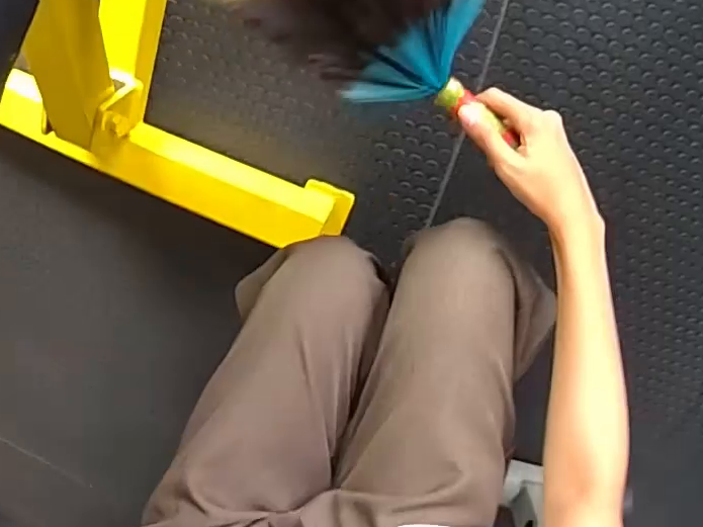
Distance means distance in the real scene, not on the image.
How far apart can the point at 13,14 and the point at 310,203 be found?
60.5 centimetres

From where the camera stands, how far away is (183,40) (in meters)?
0.735

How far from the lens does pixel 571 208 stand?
0.411 metres

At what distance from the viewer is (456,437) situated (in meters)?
0.438

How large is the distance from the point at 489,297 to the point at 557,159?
4.33 inches

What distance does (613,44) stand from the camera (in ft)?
2.191

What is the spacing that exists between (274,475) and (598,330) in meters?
0.275

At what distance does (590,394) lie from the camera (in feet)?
1.321

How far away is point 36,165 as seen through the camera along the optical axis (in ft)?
2.493

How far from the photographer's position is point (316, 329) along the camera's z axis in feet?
1.619

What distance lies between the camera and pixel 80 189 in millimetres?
759

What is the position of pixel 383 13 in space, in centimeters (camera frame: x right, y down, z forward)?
(2.4, -15.1, 36.3)

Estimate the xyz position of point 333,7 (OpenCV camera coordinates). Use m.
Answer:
(-0.008, -0.158, 0.367)

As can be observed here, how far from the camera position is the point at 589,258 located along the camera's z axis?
1.358 feet

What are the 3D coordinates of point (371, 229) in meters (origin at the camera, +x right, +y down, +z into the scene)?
(0.026, -0.044, 0.827)
